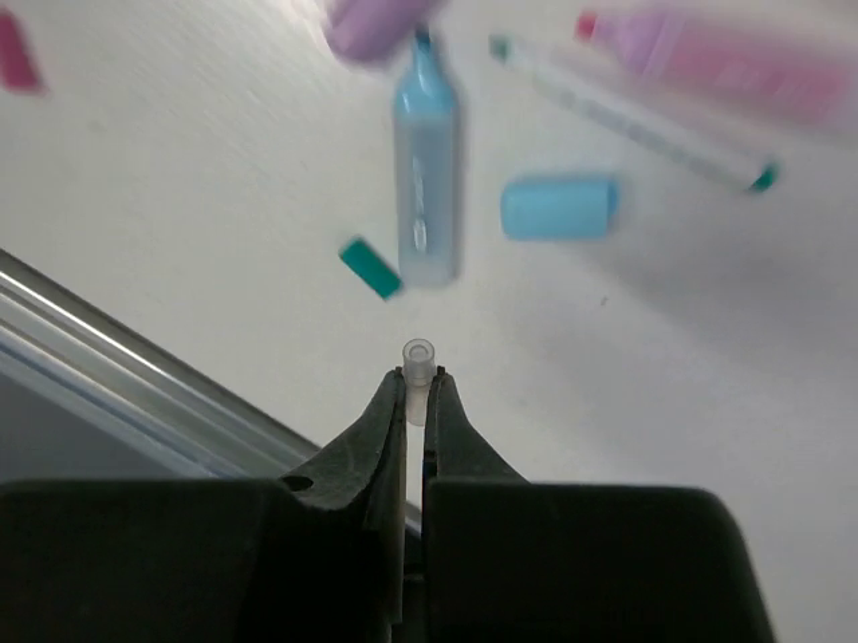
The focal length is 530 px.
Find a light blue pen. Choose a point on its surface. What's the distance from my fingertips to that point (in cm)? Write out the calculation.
Where the fingertips would meet: at (420, 384), depth ≈ 14.9 cm
Light blue pen: at (424, 106), depth ≈ 18.6 cm
Ahead = object depth − fingertip depth = 18.6 − 14.9 = 3.7 cm
Right of the fingertips ≈ 0.0 cm
Down from the fingertips ≈ -9.4 cm
Total distance = √(ahead² + right² + down²) = √(3.7² + 0.0² + (-9.4)²) = 10.1 cm
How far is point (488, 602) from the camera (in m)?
0.03
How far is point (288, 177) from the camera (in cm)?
22.3
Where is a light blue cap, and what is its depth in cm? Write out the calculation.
Location: (567, 206)
Opposite edges: (502, 206), (616, 206)
Size in the image = 616 − 502 = 114 px
Physical size ≈ 4.1 cm
Depth = focal length × physical size ÷ size in the image = 530 × 4.1 ÷ 114 = 19.1 cm
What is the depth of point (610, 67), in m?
0.17
